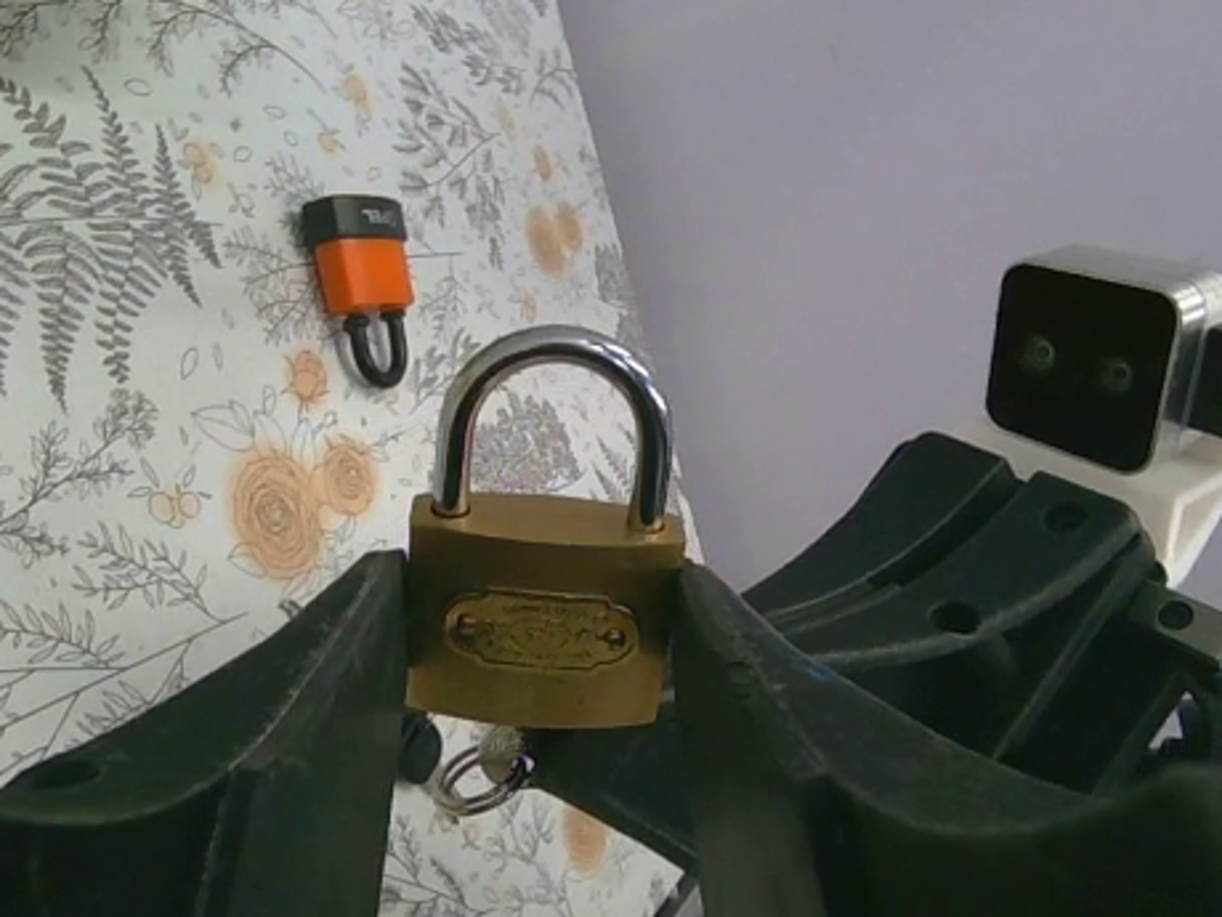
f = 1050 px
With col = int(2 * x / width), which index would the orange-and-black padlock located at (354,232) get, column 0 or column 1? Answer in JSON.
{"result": "column 0"}

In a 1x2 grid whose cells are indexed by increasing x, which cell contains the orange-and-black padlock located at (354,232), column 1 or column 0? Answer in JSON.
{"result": "column 0"}

